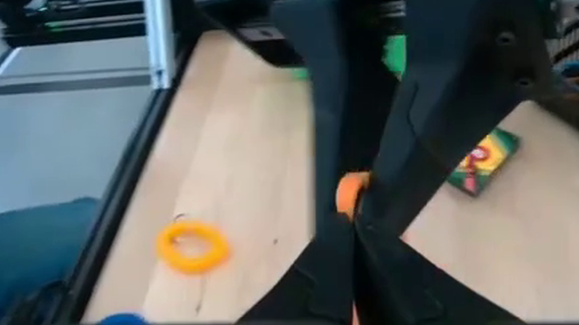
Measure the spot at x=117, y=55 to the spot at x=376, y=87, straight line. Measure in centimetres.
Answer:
217.2 centimetres
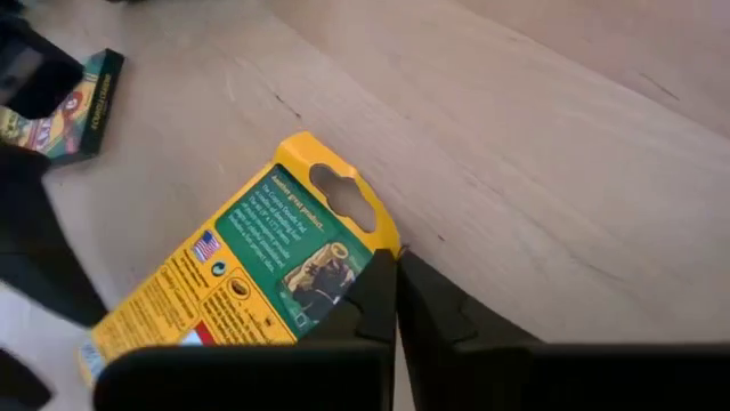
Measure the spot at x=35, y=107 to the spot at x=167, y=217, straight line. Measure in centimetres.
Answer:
7.2 centimetres
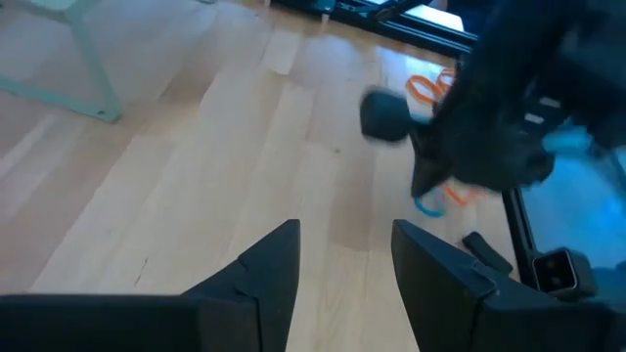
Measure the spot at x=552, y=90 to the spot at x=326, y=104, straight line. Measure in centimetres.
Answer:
28.3 centimetres
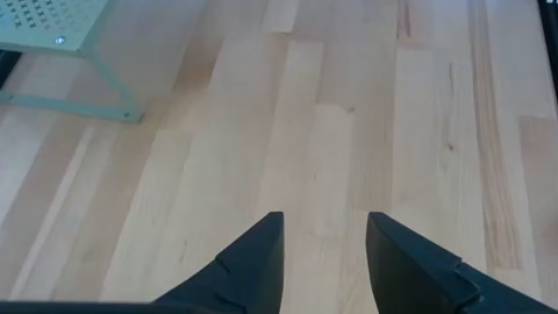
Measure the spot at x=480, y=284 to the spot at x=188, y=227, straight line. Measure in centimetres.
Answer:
36.7 centimetres
